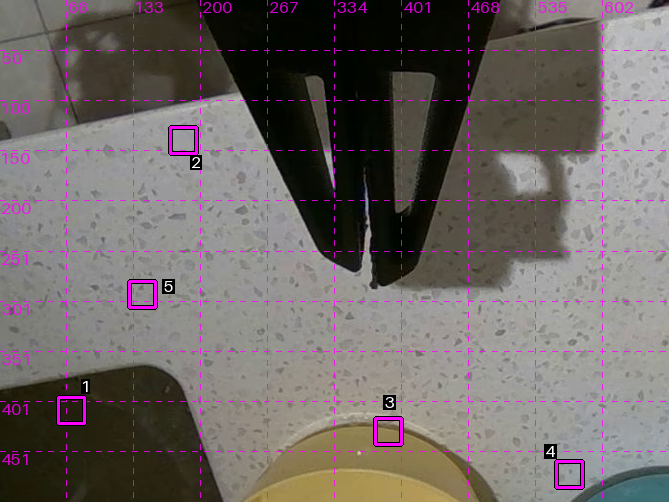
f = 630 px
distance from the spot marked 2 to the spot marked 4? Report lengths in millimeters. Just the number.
223
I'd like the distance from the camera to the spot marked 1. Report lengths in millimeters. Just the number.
307
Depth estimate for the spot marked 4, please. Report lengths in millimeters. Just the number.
281
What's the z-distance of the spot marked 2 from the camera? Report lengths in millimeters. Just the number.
258
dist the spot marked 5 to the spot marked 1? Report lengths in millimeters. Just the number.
67
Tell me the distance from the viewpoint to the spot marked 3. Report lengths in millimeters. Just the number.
277
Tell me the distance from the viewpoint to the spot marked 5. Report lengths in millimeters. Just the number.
287
